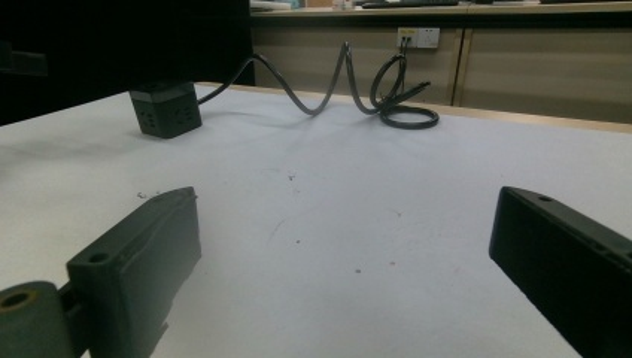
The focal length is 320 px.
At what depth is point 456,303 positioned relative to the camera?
16.9cm

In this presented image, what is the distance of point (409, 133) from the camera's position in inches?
14.38

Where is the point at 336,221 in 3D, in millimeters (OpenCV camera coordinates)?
(16, 30, 234)

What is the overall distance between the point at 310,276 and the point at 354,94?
0.265 metres

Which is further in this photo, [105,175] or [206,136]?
[206,136]

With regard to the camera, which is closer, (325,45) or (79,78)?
(79,78)

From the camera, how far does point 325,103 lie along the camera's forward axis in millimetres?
448

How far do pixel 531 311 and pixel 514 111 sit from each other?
141.8 centimetres

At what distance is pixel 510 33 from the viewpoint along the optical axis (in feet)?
4.009

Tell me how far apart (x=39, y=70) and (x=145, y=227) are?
40.7 centimetres

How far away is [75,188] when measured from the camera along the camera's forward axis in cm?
29.2

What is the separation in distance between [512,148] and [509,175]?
58mm

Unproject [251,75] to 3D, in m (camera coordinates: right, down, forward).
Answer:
(-0.315, -0.518, 1.601)

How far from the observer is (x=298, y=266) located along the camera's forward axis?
0.651ft

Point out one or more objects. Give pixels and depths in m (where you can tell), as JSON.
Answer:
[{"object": "coiled cable", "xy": [388, 96]}, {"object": "cube", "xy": [166, 108], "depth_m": 0.371}]

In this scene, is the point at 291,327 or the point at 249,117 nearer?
the point at 291,327

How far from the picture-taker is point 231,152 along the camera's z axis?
343 mm

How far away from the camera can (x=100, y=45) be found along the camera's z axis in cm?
84.7
